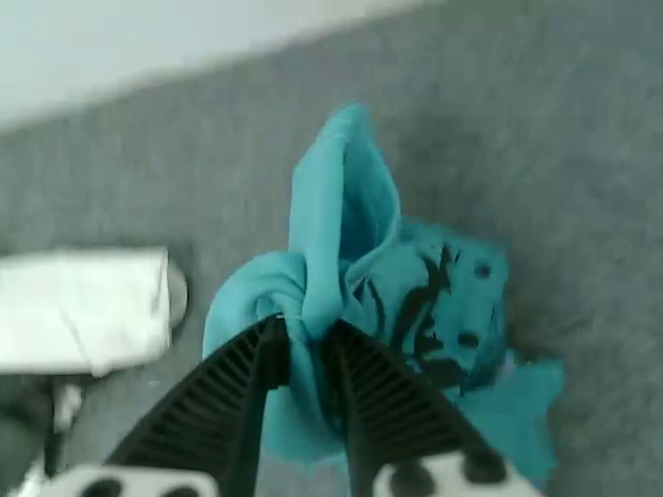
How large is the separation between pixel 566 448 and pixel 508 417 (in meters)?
0.061

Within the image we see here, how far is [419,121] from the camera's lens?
358 mm

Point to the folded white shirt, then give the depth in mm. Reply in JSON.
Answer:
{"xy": [84, 312], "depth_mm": 301}

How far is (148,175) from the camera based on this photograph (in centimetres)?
37.9

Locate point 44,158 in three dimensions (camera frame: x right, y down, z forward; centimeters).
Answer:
(-24.3, -7.7, 39.9)

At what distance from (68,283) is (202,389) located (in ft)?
0.818

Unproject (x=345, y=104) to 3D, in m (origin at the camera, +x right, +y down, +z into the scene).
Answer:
(0.013, -0.115, 0.370)

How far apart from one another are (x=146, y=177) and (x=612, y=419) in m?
0.369

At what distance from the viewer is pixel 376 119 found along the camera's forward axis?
1.192 feet

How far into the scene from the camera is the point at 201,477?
75mm

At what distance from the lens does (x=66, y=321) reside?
11.78 inches

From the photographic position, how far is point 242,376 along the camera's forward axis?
105 mm

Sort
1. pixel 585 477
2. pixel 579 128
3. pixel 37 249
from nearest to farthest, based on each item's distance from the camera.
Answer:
pixel 585 477, pixel 579 128, pixel 37 249

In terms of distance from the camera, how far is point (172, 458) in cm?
8.0

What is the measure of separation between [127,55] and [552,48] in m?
0.331

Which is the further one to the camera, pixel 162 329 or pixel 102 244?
pixel 102 244

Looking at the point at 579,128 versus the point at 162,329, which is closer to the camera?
the point at 162,329

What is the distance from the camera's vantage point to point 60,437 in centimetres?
33.0
